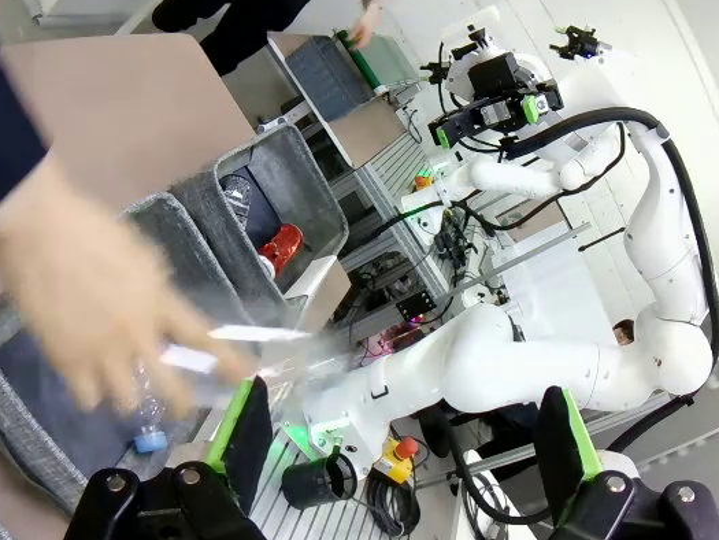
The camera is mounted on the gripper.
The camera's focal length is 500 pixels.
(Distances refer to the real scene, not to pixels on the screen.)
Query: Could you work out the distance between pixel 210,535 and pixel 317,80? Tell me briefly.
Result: About 1799 mm apart.
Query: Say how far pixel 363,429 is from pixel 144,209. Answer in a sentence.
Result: It comes to 564 mm.
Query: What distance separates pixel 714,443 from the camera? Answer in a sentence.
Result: The camera is 2230 mm from pixel 714,443.
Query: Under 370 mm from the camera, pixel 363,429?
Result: no
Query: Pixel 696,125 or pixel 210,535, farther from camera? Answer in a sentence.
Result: My answer is pixel 696,125.
